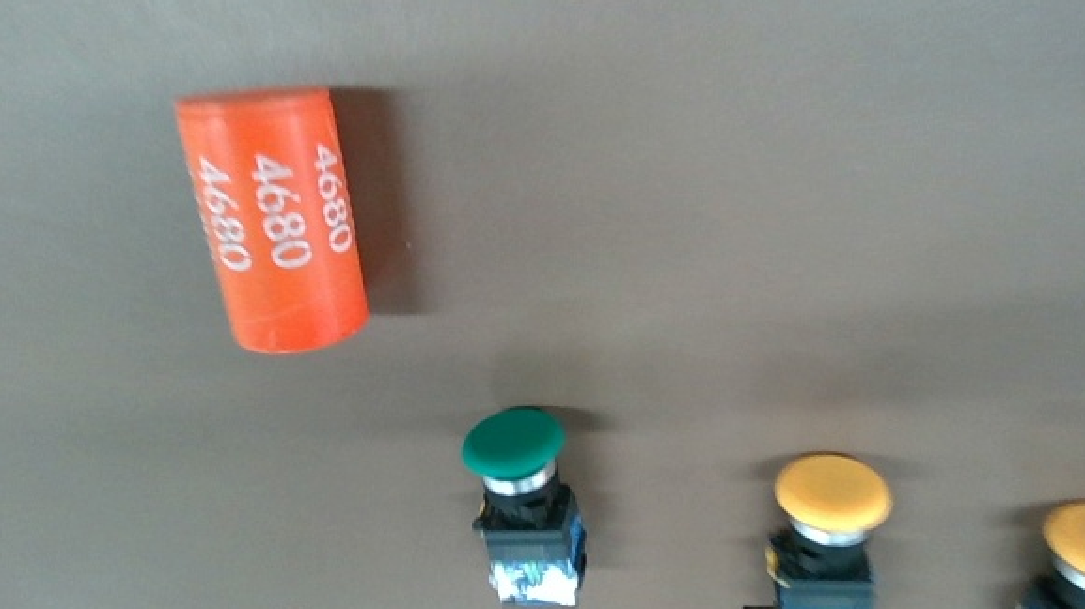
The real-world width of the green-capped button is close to 3.8 centimeters.
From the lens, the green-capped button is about 27.0 centimeters away.
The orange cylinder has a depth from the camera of 21.5 centimeters.
